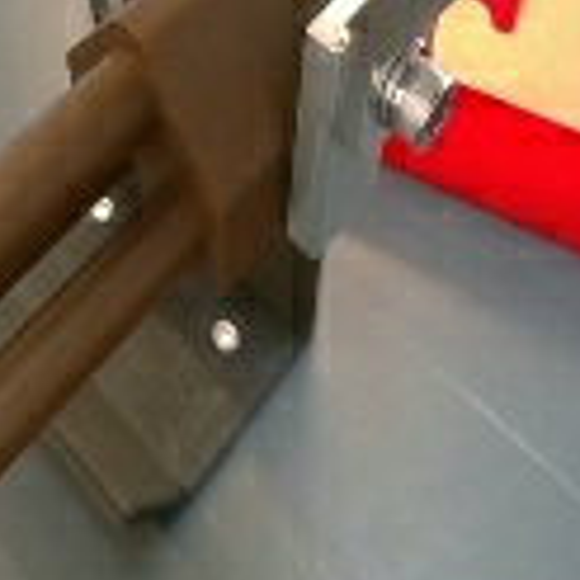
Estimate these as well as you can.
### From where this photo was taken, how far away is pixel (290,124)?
0.122m

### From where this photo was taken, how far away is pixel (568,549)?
0.281m

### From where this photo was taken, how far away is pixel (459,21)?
0.331m

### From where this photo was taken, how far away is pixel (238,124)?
0.117m

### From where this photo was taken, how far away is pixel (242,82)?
0.117m

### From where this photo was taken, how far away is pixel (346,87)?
0.109m

